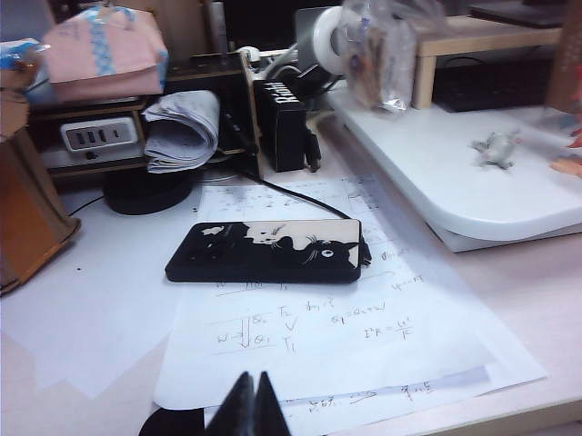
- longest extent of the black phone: 165 mm
